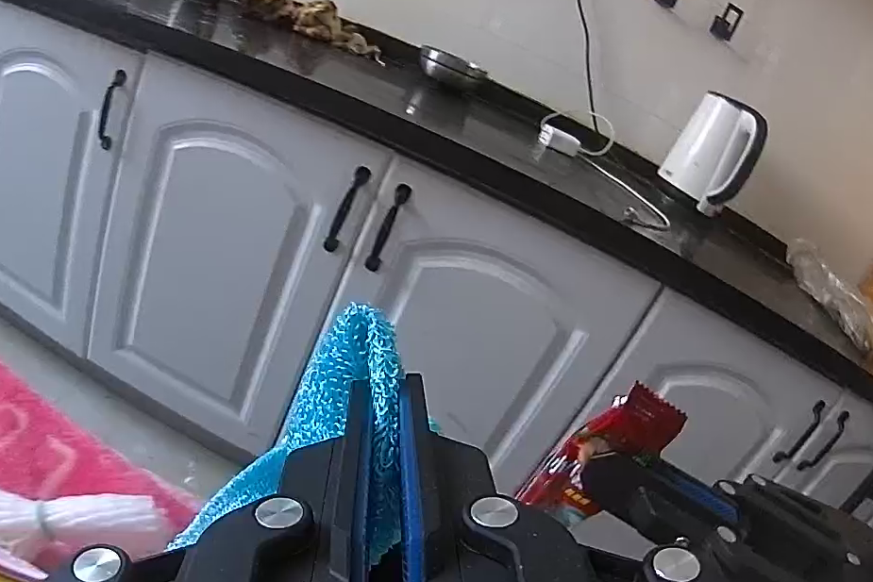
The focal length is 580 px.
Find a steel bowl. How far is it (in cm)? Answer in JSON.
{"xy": [460, 74], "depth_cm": 106.0}
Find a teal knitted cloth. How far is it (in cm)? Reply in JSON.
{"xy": [355, 346], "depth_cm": 12.6}
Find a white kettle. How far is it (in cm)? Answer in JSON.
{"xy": [721, 141], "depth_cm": 93.8}
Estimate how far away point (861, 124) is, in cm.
99.6
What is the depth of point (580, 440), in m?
0.167
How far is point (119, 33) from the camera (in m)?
0.741
